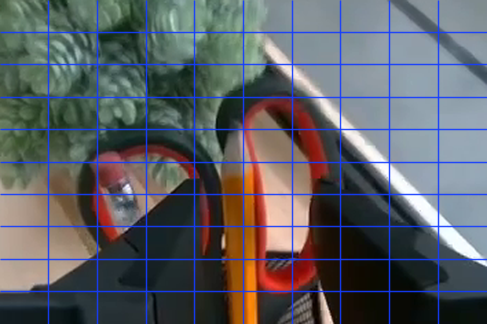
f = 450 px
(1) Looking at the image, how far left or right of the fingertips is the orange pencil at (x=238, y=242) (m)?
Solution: Just about 0.006 m left.
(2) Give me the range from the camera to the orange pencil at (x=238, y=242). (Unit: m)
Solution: Close to 0.116 m.
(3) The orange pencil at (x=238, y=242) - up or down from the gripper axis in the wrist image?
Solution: Go down to aim at the orange pencil at (x=238, y=242).
